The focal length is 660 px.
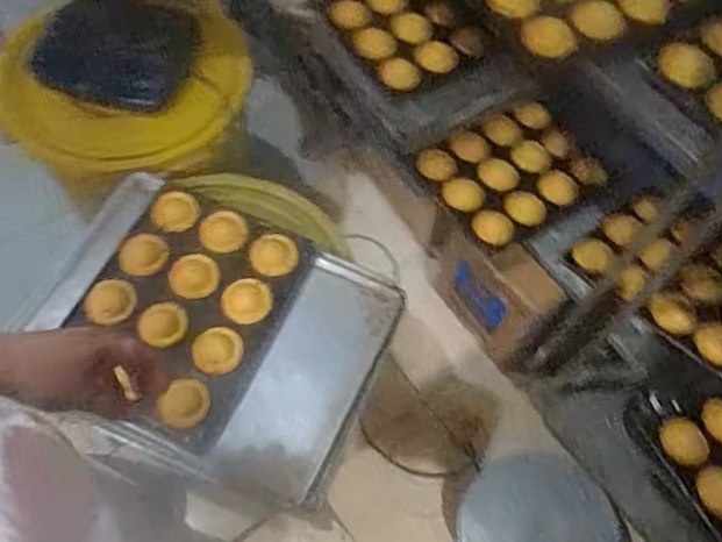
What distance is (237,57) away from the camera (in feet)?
4.02

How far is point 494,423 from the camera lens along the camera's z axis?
1.46 meters

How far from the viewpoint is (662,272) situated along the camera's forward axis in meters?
1.07

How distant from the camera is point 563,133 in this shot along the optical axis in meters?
1.29

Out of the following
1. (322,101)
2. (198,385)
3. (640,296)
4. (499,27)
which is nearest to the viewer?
(198,385)

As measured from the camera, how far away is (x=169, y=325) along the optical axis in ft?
2.92

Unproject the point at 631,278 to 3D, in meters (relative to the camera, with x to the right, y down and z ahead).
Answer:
(0.456, 0.013, 1.117)

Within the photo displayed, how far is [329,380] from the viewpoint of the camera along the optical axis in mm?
880

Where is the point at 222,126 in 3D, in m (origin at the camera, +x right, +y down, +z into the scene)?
(-0.238, -0.249, 1.143)

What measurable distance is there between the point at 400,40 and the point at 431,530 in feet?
3.33

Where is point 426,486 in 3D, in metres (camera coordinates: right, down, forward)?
(0.143, 0.475, 1.462)

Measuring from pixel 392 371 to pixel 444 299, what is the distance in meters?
0.21

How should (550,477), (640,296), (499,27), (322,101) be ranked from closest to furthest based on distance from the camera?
1. (640,296)
2. (499,27)
3. (550,477)
4. (322,101)

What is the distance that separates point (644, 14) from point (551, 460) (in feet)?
2.92

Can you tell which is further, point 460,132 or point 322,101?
point 322,101

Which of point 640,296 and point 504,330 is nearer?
point 640,296

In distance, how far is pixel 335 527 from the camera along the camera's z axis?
54.81 inches

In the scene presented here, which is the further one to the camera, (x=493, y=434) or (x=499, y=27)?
(x=493, y=434)

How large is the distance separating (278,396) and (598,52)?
33.55 inches

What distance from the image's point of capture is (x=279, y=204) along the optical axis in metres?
1.14

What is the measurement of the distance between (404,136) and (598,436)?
750 millimetres

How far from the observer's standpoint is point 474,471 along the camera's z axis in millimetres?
1439

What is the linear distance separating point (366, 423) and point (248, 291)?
67.5 centimetres
